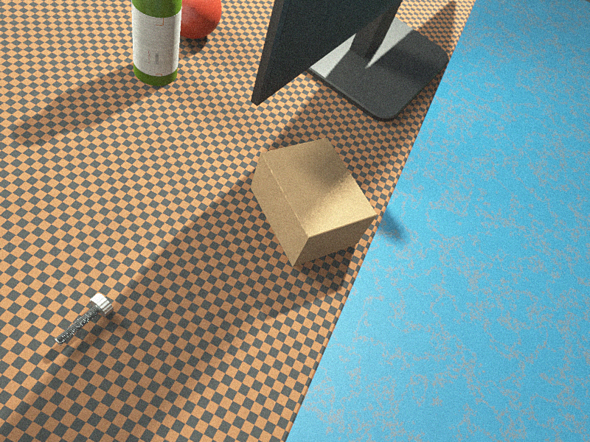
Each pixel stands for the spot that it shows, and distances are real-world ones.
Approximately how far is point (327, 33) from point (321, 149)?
112 millimetres

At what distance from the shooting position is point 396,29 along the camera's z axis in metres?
0.734

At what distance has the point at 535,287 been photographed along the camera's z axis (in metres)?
1.588

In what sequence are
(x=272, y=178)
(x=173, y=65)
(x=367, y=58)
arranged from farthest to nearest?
(x=367, y=58) > (x=173, y=65) > (x=272, y=178)

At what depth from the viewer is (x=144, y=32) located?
0.499 m

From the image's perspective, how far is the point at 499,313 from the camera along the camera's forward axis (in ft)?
4.901

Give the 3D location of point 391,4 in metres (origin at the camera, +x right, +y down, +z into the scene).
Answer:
(0.117, -0.263, 0.580)

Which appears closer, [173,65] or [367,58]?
[173,65]

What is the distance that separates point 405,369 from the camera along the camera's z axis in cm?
131.2

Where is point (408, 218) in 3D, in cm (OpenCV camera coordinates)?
(38.1, -0.9, 160.9)

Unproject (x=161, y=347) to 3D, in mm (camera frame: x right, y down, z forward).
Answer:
(-112, 106, 401)

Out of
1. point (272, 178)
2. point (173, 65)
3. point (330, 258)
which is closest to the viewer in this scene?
point (272, 178)

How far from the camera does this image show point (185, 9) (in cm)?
56.5

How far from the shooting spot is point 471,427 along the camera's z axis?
1271 millimetres

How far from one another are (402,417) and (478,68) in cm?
165.4

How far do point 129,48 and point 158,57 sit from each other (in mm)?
80

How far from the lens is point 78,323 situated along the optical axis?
382 mm

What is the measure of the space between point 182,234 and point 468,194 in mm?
1485

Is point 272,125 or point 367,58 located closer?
point 272,125

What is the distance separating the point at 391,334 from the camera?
4.462 feet

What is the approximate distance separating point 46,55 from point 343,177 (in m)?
0.366

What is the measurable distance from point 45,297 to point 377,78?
48.7 cm

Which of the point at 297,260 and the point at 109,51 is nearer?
the point at 297,260
